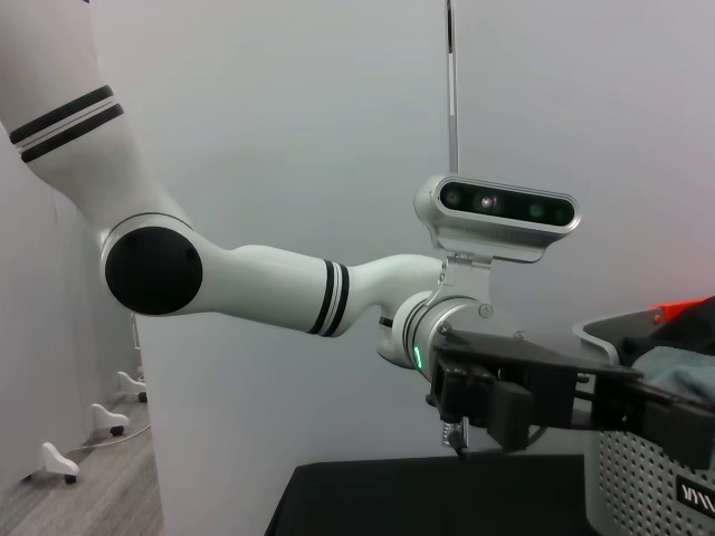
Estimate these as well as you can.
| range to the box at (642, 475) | 54.2 cm. |
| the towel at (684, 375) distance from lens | 47.2 cm. |
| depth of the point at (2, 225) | 216.9 cm. |
